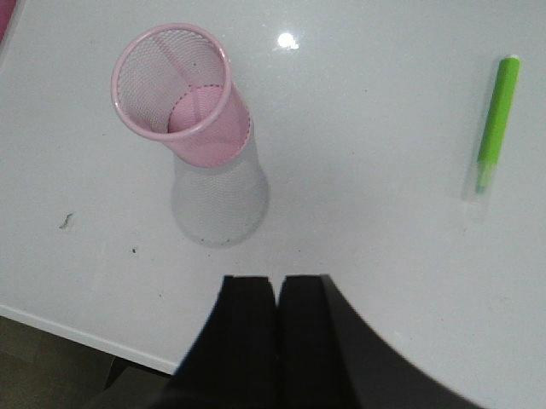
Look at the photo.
For my lab report, what is the width of the pink holder? Measure in cm. Tell me briefly. Answer: Something like 8.2 cm.
Can you estimate how far the pink holder at column 175, row 95 is from the green marker at column 508, row 66? Measure in cm. Tell me briefly. Answer: That's roughly 28.7 cm.
Find the distance between the green marker and the camera. Measure in cm. Tell me briefly. Answer: 35.1 cm from the camera.
